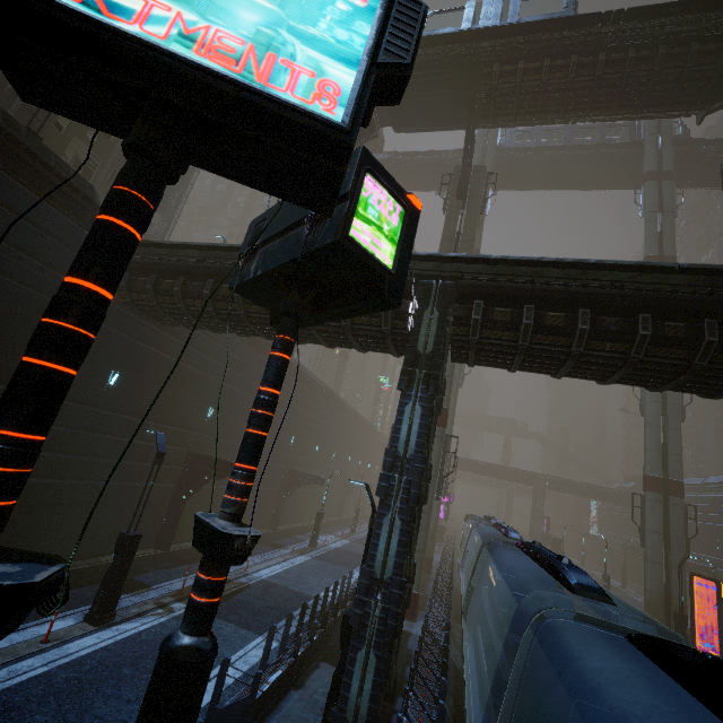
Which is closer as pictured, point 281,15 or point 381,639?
point 281,15

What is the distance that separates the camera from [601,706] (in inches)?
170

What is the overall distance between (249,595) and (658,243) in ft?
127

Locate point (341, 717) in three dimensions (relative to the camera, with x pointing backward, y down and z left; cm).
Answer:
(-816, 804, 45)

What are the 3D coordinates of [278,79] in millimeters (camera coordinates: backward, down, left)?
(-2262, -1763, 519)

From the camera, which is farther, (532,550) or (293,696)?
(293,696)

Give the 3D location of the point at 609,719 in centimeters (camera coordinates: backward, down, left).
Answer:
(-360, 356, -247)

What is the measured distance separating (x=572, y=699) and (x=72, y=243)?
17.5m

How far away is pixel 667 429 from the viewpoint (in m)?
26.0

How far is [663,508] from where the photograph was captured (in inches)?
957

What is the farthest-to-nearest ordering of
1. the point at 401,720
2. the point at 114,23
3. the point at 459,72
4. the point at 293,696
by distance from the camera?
the point at 459,72
the point at 293,696
the point at 401,720
the point at 114,23

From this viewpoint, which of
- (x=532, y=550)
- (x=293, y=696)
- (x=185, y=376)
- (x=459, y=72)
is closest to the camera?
(x=532, y=550)

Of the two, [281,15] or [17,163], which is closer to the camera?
[281,15]

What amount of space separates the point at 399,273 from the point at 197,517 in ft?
11.9

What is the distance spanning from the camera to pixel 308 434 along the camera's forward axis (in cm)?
3497

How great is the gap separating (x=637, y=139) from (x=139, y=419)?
160ft

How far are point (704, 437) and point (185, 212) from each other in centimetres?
10546

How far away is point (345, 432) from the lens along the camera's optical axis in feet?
147

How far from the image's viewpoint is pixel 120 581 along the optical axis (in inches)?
436

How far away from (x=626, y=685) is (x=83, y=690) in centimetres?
1065

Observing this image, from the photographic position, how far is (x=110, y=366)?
49.4 ft

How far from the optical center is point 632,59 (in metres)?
18.2

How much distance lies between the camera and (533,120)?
71.6 feet
